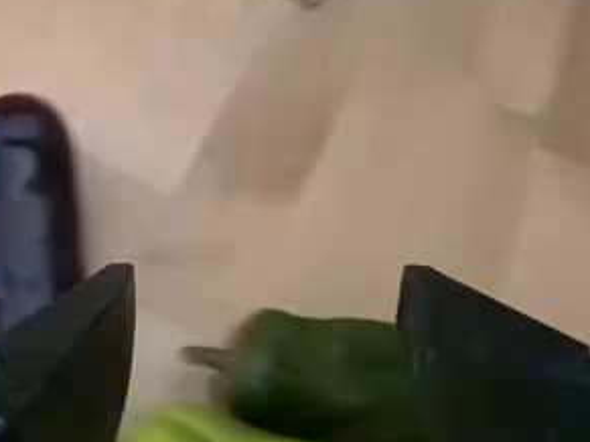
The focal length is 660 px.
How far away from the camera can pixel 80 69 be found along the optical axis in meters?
0.284

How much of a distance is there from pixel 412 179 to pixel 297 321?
10.2 cm

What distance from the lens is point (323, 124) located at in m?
0.305

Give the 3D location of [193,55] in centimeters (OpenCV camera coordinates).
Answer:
(-4.8, -7.8, 30.2)

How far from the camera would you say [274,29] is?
0.321 meters

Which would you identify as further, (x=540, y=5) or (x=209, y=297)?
(x=540, y=5)

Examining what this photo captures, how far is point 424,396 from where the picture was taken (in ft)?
0.325

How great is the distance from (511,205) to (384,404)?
0.417 ft

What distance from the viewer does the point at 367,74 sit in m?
0.323

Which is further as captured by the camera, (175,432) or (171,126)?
(171,126)

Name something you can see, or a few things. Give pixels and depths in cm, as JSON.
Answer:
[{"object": "dark cucumber", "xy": [321, 376], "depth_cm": 22.6}, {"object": "long eggplant", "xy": [19, 201], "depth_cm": 21.7}]

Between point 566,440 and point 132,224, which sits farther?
point 132,224

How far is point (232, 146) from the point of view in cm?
28.8

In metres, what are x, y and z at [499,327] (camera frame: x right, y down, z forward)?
(0.025, 0.013, 0.085)

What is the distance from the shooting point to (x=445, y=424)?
0.306 feet

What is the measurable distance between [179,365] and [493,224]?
15.4 cm

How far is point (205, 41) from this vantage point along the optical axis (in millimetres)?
307

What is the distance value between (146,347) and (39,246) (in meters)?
0.058
